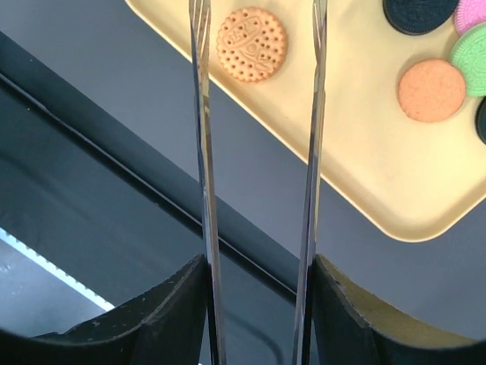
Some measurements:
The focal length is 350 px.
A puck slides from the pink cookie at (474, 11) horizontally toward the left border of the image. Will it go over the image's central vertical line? yes
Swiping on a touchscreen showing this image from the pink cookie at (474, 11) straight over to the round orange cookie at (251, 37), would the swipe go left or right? left
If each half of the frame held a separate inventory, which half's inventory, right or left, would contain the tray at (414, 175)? right
